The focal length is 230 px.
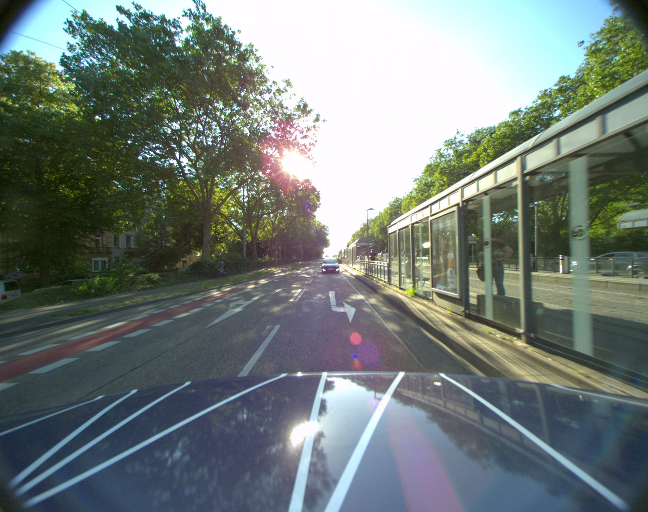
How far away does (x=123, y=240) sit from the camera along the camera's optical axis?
3868 centimetres

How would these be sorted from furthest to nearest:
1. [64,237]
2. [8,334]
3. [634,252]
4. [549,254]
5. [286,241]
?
[286,241]
[549,254]
[634,252]
[64,237]
[8,334]

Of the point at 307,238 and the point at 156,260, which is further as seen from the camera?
the point at 307,238

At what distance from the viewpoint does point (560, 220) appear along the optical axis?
27993 millimetres

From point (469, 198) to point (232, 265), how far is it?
22.2 metres

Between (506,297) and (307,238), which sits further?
(307,238)

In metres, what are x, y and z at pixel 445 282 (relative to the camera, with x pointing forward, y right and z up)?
(5.00, 2.64, -0.53)

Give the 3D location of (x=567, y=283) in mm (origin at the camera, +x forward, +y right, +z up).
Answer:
(10837, 11548, -1170)

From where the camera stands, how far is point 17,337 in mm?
5381

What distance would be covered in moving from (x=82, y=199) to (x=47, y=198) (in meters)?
3.80

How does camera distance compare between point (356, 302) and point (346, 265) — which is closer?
point (356, 302)

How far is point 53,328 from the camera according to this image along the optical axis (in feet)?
19.8

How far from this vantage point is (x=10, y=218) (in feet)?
43.0

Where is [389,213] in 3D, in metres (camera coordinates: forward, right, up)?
(68.58, 19.45, 13.47)

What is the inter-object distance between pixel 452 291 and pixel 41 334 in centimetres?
1000

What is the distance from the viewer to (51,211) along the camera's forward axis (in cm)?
1450

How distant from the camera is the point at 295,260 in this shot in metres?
66.2

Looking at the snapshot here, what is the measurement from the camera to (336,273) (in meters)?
22.6

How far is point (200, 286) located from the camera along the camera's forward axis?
13.8 metres

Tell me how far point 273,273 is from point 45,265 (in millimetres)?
16549

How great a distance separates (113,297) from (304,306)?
9.56 meters

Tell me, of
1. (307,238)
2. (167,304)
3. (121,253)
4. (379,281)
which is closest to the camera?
(167,304)

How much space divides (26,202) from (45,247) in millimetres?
4650
